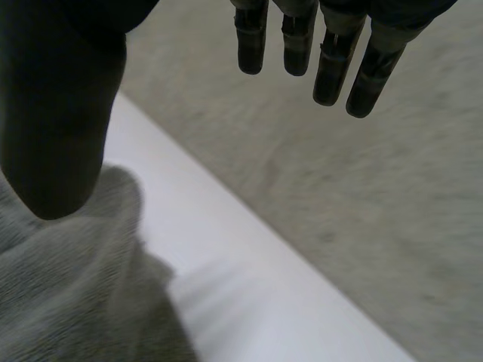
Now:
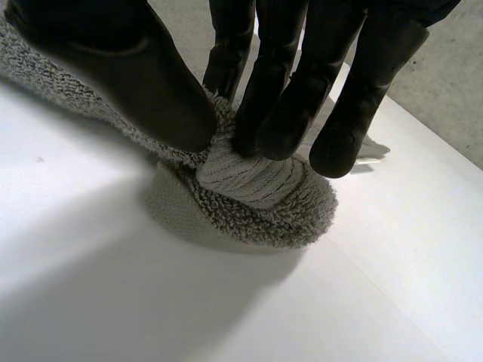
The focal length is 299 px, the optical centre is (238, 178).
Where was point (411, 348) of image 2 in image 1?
out of view
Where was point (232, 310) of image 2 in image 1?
out of view
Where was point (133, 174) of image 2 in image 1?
out of view
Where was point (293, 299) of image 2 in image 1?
out of view
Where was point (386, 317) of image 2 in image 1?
out of view
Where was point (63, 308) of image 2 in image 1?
out of view
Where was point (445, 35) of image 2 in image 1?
[353, 214]
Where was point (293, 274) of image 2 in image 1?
out of view
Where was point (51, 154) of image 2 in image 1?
out of view
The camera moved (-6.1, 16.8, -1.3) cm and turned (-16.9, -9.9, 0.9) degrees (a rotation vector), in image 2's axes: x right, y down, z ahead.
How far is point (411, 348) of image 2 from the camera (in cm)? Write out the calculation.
Match in image 1: out of view, so can't triangulate
Depth ≈ 16.6 cm
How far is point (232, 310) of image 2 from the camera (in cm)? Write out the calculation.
Match in image 1: out of view, so can't triangulate
Depth ≈ 13.1 cm
